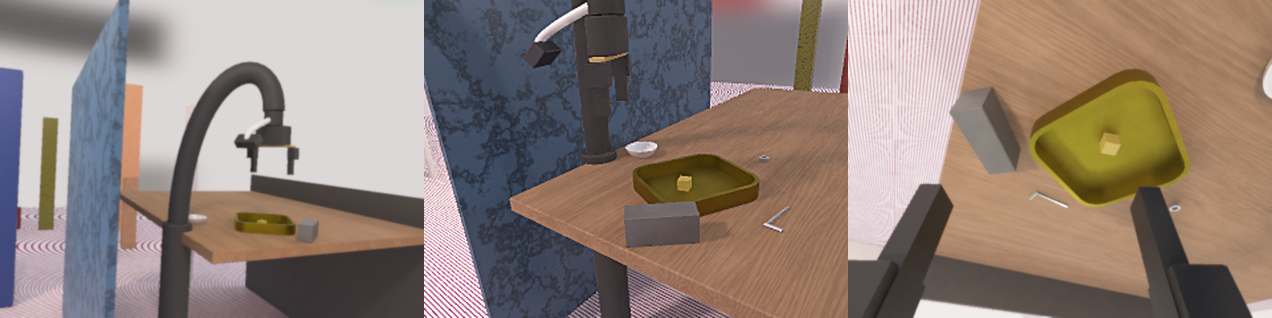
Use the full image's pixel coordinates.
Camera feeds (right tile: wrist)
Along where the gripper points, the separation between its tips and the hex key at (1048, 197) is 17.7 cm.
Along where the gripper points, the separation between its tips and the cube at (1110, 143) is 15.6 cm.
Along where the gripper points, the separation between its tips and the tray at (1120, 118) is 17.7 cm.
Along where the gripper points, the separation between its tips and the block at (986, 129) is 13.4 cm.
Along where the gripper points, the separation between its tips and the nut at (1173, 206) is 16.6 cm.
